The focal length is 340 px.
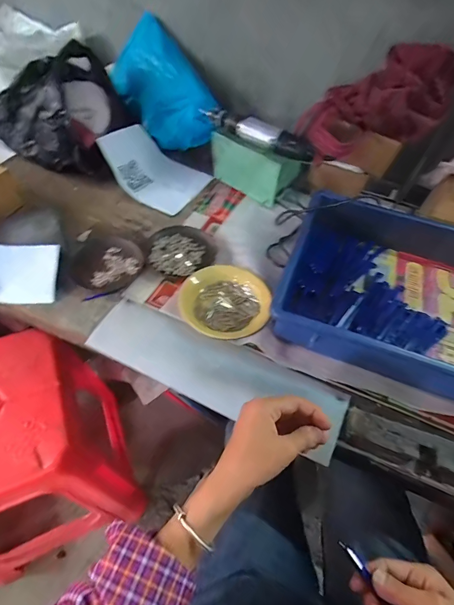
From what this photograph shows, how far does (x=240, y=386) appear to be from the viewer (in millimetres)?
434

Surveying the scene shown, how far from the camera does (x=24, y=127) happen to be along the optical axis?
0.603m

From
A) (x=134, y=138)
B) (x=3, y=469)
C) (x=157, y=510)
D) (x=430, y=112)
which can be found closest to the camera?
(x=3, y=469)

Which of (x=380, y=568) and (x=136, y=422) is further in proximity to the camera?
(x=136, y=422)

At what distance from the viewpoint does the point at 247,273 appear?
528mm

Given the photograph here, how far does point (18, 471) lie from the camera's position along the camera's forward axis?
500 mm

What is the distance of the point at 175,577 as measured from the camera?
0.263m

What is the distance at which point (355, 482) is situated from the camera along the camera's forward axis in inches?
18.00

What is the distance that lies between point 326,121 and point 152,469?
907 millimetres

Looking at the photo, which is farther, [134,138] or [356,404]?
[134,138]

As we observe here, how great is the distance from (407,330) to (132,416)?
728 millimetres

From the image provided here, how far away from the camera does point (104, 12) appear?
0.765m

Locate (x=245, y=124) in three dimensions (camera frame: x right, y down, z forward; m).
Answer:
(0.032, -0.306, 0.577)

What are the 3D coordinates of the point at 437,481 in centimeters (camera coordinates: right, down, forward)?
(24.0, 20.3, 38.1)

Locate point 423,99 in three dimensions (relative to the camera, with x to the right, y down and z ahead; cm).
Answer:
(31.0, -32.1, 53.1)

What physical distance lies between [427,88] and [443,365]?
41.8cm

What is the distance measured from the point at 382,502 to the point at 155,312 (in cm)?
40.0

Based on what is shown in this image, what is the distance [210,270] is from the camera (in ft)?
1.721

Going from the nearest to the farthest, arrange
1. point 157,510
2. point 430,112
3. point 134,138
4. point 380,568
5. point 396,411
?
point 380,568, point 396,411, point 430,112, point 134,138, point 157,510

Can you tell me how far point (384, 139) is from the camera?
1.873 ft

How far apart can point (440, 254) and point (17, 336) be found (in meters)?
0.762

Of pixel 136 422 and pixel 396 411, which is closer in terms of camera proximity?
pixel 396 411

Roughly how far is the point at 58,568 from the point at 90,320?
0.691 meters
